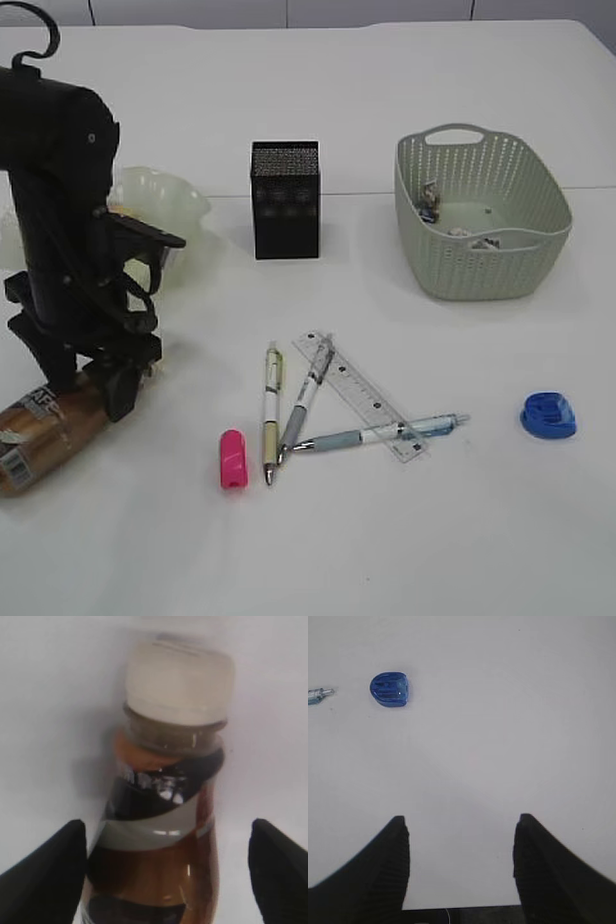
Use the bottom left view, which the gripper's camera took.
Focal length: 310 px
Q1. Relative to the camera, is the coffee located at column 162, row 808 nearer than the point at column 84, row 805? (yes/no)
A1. Yes

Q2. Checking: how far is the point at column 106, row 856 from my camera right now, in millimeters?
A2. 112 mm

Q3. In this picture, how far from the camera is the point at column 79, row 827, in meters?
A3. 0.11 m

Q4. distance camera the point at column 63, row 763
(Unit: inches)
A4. 6 in

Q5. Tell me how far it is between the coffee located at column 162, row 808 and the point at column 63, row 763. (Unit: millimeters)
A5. 63 mm

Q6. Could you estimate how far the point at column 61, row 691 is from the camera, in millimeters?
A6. 126 mm

